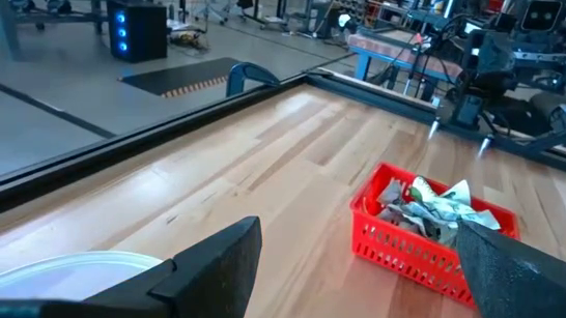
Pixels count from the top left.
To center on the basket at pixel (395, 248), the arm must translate right.
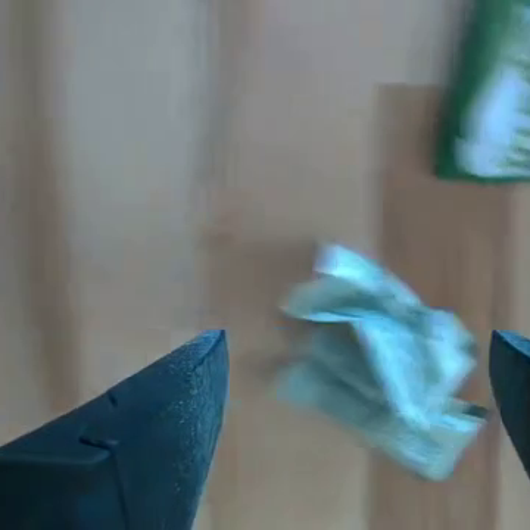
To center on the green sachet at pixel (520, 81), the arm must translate right.
